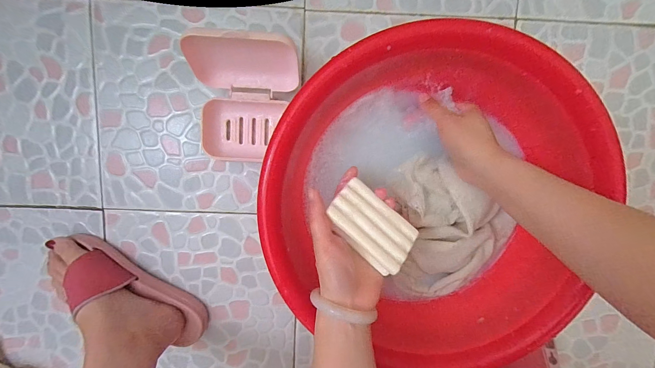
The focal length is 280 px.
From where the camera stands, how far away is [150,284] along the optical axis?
421 mm

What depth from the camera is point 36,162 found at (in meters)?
0.42

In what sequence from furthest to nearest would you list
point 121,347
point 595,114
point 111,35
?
1. point 111,35
2. point 121,347
3. point 595,114

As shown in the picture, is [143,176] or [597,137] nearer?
[597,137]

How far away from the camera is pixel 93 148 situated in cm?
41.6

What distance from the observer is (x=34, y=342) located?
44.1cm

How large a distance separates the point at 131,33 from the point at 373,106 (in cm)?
35.3

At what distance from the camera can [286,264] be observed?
1.015 feet

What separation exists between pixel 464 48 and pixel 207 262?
43.9 cm

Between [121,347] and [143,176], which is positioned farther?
[143,176]

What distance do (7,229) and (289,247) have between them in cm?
44.5

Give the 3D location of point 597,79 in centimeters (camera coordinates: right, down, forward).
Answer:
(38.2, -14.9, 40.2)

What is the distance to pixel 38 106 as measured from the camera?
403mm

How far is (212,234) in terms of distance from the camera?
43.3cm

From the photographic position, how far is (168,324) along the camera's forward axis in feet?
1.30

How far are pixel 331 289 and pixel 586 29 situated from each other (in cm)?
48.6

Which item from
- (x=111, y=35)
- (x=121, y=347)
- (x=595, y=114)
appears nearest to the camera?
(x=595, y=114)

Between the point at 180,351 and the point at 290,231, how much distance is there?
0.31 meters

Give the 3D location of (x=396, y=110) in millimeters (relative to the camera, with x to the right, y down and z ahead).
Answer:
(90, -96, 370)

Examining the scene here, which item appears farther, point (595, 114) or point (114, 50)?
point (114, 50)

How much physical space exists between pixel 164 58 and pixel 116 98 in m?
0.09

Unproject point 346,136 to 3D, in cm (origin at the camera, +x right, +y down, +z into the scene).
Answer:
(2.5, -6.2, 37.2)

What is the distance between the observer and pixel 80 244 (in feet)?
1.34
